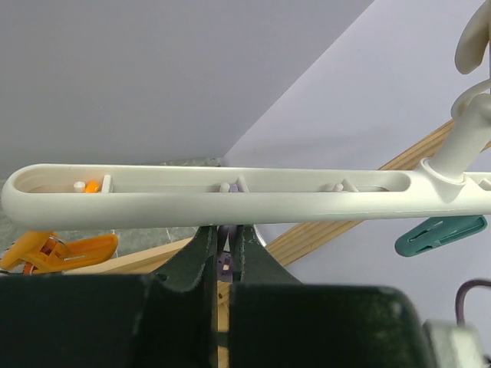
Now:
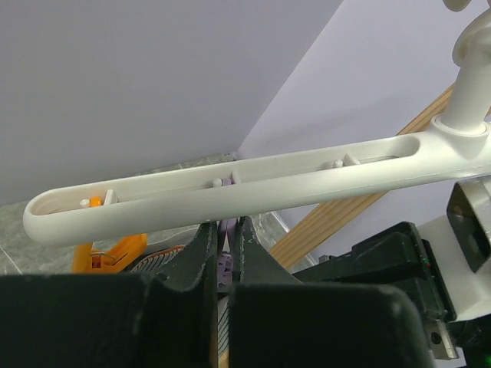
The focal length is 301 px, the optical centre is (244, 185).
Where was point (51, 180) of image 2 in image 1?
[34, 162]
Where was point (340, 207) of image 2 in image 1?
[320, 226]
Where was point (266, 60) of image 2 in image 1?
[266, 75]
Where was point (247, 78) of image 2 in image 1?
[245, 89]
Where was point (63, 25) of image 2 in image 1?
[75, 13]
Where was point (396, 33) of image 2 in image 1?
[390, 69]
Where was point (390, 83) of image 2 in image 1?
[379, 114]
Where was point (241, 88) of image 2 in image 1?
[237, 98]
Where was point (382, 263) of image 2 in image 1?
hidden
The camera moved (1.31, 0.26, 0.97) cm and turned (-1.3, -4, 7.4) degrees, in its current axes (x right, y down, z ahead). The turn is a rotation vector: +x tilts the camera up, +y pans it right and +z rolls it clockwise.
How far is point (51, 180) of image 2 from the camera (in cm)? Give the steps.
Same point in image 1: (34, 162)
Lens distortion: small
Without the rotation = (34, 162) rotated by (1.3, 4, -7.4) degrees = (62, 181)
Disparity in x = 62 - 51 = 11 px
Pixels from centre = 62 - 244 = -182 px
Depth = (focal length * move right - pixels from centre * move ahead) / disparity = (301 * 1.31 - (-182) * 0.97) / 11 = (394.31 - (-176.54)) / 11 = 570.85 / 11 = 51.9 cm
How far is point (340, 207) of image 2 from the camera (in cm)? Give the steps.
Same point in image 1: (320, 226)
Lens distortion: small
Without the rotation = (320, 226) rotated by (1.3, 4, -7.4) degrees = (347, 208)
Disparity in x = 347 - 340 = 7 px, too small to triangulate
Depth by eye ~ 43.0 cm
